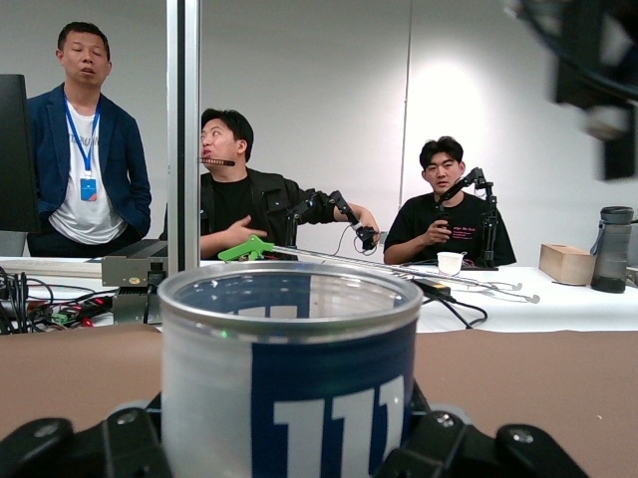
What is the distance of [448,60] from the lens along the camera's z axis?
11.874 ft

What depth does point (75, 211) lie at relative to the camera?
150.7 cm

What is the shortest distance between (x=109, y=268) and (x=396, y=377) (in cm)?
68.1

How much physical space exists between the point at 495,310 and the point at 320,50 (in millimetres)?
3280

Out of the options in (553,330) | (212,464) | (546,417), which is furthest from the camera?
(553,330)

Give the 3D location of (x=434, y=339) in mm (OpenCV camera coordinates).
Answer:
(188, 160, 645)

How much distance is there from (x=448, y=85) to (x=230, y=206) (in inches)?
117.04

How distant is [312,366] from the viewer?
9.8 centimetres

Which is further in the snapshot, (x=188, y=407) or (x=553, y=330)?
(x=553, y=330)

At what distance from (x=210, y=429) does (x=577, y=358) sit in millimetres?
657

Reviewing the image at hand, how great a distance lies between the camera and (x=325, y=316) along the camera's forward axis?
180 millimetres

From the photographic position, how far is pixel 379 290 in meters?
0.163

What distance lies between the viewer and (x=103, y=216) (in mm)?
1546

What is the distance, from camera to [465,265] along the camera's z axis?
4.420 ft

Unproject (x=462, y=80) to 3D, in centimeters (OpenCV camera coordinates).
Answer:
(133.5, -155.8, 366.1)

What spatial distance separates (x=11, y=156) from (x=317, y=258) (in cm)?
74.2

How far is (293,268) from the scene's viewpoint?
181 millimetres

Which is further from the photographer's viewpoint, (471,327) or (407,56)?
(407,56)

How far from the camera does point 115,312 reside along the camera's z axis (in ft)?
2.174

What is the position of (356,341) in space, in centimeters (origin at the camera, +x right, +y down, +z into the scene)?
(0.9, 2.6, 10.2)

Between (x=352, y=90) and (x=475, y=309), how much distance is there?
3151mm

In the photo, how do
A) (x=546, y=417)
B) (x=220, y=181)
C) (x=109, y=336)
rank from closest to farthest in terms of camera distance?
(x=546, y=417) → (x=109, y=336) → (x=220, y=181)

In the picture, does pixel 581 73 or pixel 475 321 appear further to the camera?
pixel 475 321
